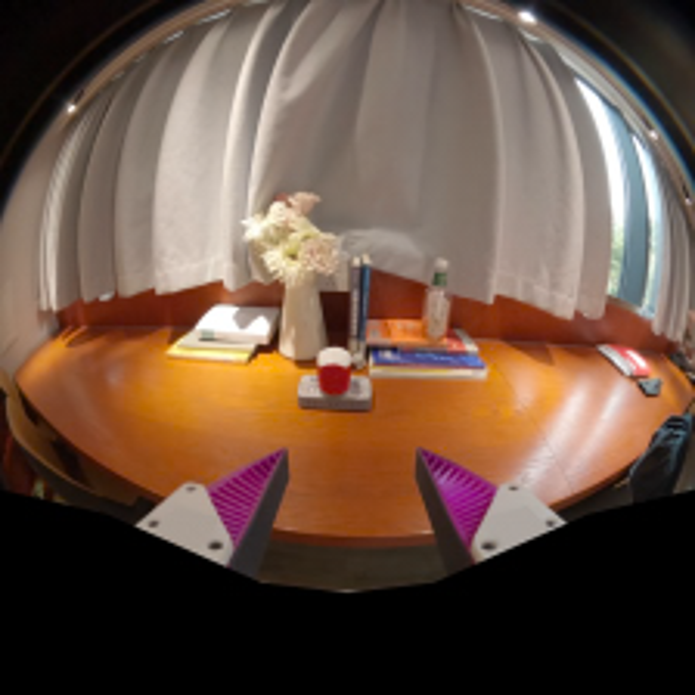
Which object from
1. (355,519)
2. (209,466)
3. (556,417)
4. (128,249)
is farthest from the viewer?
(128,249)

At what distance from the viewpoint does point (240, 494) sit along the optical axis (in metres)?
0.10

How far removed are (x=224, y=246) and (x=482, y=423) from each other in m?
0.68

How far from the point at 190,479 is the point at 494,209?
0.80 metres

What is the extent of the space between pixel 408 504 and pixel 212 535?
1.073 feet

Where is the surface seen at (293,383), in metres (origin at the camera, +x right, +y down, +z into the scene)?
(-0.119, 0.079, 0.579)

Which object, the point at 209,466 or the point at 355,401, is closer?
the point at 209,466

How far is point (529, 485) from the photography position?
0.32 metres

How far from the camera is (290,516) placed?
30.3cm

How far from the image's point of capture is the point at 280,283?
2.494 feet

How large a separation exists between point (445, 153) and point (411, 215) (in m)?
0.21

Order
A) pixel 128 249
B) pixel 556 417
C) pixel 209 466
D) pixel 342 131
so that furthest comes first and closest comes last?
pixel 128 249 > pixel 342 131 > pixel 556 417 > pixel 209 466

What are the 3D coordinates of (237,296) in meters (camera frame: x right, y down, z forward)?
(-0.344, -0.156, 0.785)

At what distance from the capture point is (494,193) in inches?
19.14

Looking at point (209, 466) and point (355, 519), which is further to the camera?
point (209, 466)

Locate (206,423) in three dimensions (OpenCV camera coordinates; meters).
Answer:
(-0.269, 0.145, 0.450)

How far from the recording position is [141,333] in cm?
79.9

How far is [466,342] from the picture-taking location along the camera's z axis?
2.252 feet

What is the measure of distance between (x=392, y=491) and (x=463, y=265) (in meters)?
0.54

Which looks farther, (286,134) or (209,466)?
(286,134)

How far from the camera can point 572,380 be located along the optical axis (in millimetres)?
578

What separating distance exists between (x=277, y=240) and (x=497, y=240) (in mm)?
497

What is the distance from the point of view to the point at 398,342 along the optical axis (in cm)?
65.5
